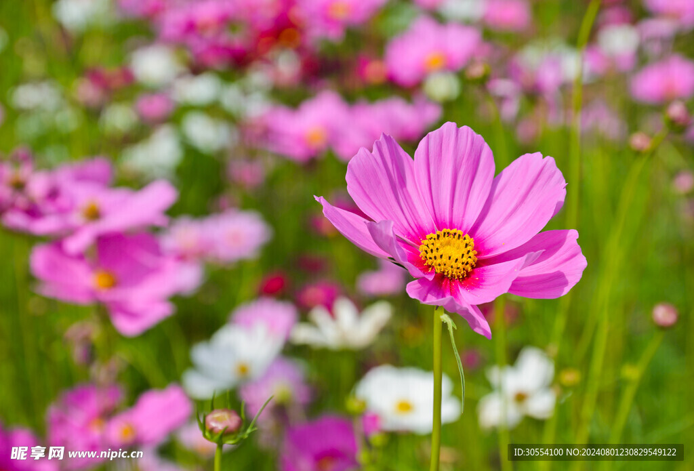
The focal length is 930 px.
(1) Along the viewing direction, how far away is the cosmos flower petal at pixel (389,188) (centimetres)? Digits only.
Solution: 27.0
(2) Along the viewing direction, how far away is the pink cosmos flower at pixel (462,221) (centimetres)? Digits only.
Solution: 28.3
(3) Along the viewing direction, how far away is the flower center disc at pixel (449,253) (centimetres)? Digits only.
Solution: 27.4
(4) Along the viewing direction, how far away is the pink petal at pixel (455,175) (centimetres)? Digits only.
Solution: 27.6
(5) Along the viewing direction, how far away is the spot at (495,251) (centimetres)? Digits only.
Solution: 27.8
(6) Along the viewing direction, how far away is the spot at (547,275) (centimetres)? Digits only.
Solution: 25.9
